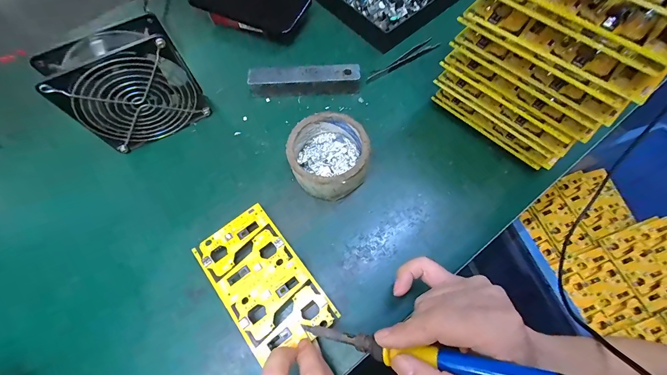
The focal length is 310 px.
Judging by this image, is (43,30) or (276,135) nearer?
(276,135)

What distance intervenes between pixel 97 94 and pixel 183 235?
16.1 cm

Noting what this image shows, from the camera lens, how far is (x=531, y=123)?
29.9 cm

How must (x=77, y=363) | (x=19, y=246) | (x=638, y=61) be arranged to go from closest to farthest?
1. (x=638, y=61)
2. (x=77, y=363)
3. (x=19, y=246)

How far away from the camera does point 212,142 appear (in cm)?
37.7

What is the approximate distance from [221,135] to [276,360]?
264mm

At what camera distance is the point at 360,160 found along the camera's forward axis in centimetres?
31.1

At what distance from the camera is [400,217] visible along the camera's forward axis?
13.18 inches

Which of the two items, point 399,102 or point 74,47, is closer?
point 74,47

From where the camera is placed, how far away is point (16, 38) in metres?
1.524

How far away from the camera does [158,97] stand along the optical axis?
334 millimetres

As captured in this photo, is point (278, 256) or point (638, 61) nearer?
point (638, 61)

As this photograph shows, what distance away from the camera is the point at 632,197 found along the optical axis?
752 millimetres

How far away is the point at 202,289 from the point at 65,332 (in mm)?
134

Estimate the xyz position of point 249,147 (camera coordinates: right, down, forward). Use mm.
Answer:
(-102, -49, 375)

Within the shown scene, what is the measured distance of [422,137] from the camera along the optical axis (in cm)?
37.4

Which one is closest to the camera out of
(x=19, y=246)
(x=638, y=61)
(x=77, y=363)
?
(x=638, y=61)

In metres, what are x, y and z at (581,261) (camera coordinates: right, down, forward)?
(0.489, 0.145, 0.610)

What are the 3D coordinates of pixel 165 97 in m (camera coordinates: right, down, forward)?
(-0.184, -0.098, 0.338)

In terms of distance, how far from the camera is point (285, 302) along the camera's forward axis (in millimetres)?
287

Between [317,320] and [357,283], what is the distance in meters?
0.054

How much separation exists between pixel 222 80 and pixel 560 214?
2.316ft

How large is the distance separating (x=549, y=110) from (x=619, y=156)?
60.9cm
